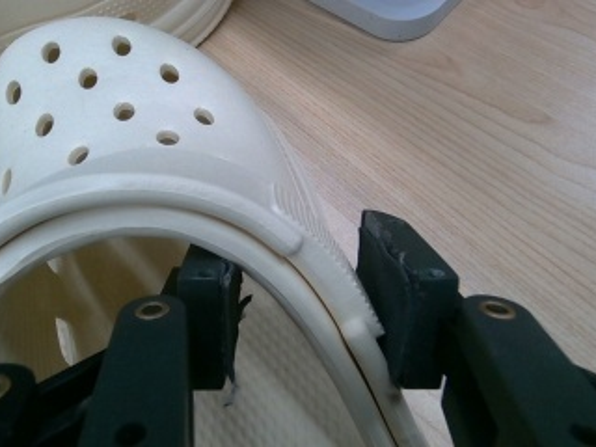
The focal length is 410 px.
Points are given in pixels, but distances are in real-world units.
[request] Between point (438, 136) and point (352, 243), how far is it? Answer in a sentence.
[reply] The distance is about 6.4 cm.
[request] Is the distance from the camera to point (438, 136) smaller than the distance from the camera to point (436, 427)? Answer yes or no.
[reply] no
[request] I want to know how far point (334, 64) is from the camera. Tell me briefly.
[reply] About 20.5 cm.
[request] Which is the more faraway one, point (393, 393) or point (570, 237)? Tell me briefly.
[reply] Point (570, 237), by depth.
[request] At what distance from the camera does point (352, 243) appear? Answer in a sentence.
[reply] I'd estimate 16.8 cm.
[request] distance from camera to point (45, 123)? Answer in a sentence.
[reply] The depth is 9.1 cm.
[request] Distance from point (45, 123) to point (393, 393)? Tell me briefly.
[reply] Approximately 9.9 cm.
